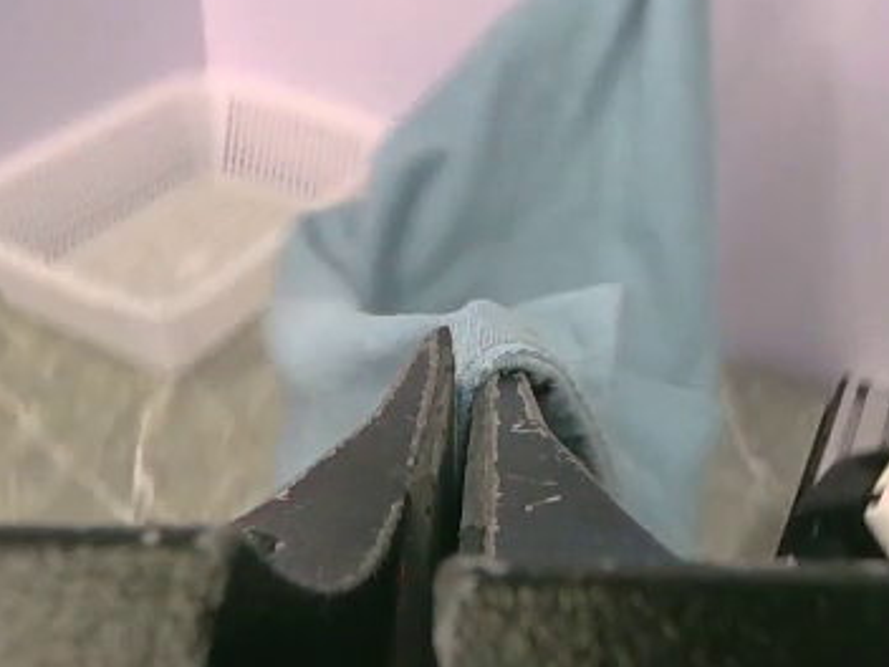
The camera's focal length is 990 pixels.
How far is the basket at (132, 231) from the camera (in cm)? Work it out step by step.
Actual span ≈ 37.0 cm
Opposite edges: (11, 304), (377, 121)
Span in pixels = sqrt((377 - 11)^2 + (304 - 121)^2) = 409 px
Depth = focal length * actual span / span in pixels = 990 * 37.0 / 409 = 89.6 cm
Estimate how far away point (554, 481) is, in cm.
9.1
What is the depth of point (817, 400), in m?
0.868
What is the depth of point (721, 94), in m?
0.813
